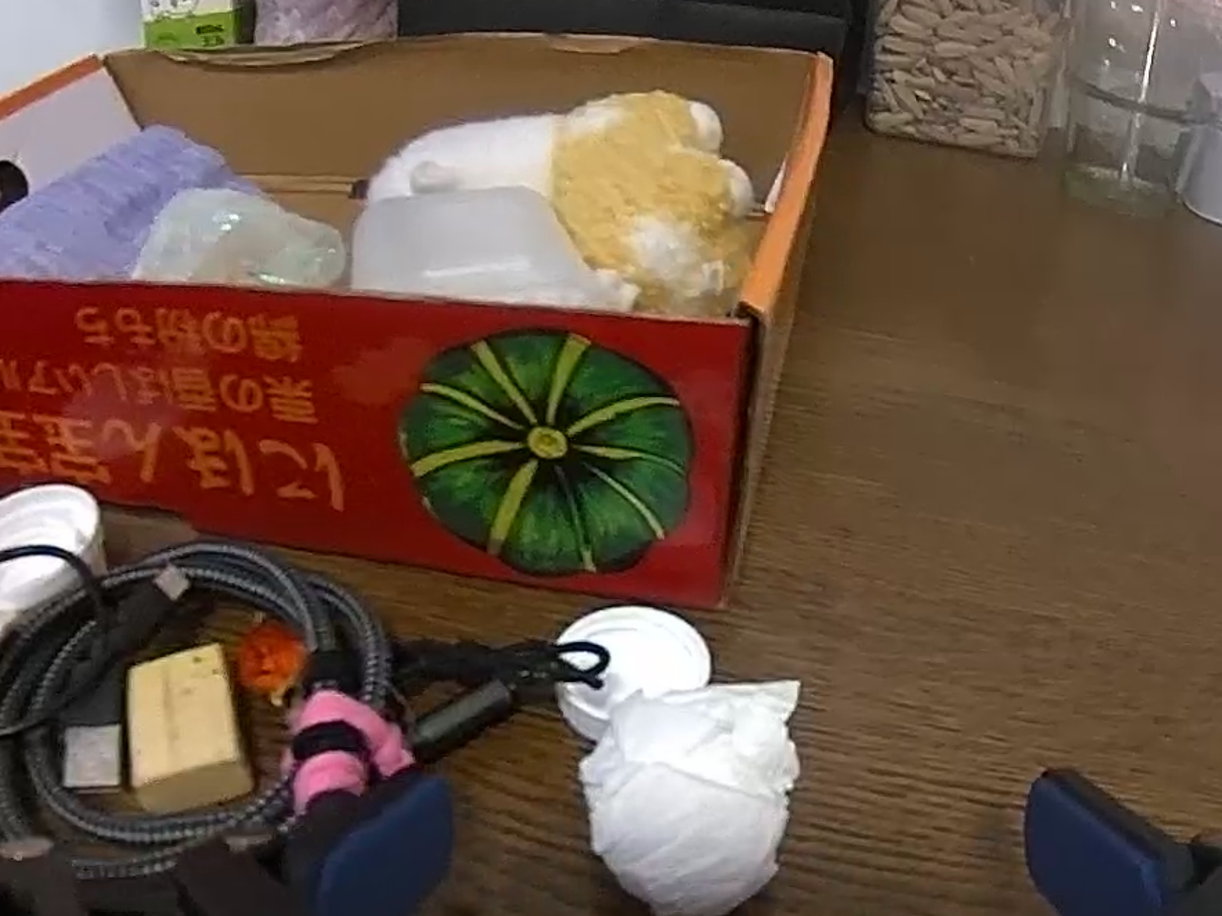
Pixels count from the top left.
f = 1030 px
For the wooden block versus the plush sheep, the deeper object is the plush sheep.
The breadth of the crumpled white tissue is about 3.5 centimetres.
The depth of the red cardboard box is 20.5 centimetres.
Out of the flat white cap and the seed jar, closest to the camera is the flat white cap.
